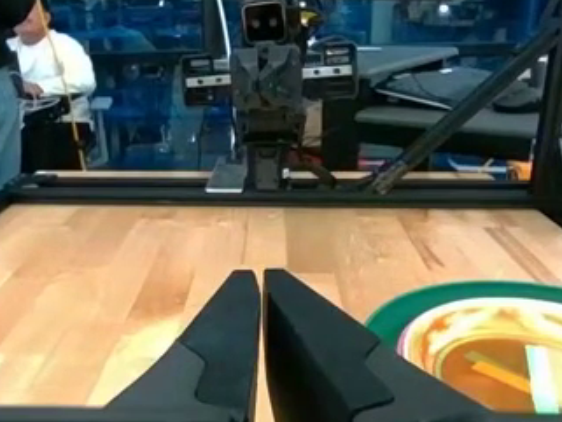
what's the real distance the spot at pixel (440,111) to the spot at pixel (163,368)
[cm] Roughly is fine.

105 cm

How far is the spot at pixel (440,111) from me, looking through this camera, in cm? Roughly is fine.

106 cm

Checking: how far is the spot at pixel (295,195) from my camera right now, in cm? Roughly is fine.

77 cm

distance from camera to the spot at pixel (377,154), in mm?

1153 mm

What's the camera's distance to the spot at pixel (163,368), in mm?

66 mm

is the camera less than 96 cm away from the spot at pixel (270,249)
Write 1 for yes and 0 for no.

1

